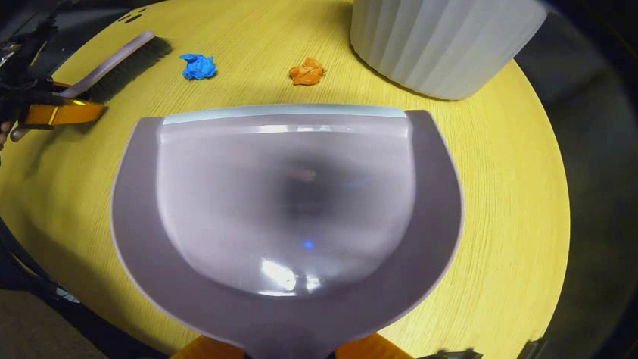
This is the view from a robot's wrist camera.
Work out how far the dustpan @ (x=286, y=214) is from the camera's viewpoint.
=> 14.9 centimetres.
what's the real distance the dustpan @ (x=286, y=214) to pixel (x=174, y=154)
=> 9.5 centimetres.
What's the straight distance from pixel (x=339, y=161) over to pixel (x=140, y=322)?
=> 23.2 centimetres.
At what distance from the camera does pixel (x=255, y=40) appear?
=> 27.2 centimetres.
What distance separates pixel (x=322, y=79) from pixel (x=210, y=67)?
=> 12.7 centimetres.
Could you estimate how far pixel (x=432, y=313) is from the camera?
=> 16.1 centimetres.
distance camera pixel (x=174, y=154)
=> 15.1 centimetres.
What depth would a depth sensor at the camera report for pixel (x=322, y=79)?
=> 24.6 centimetres.
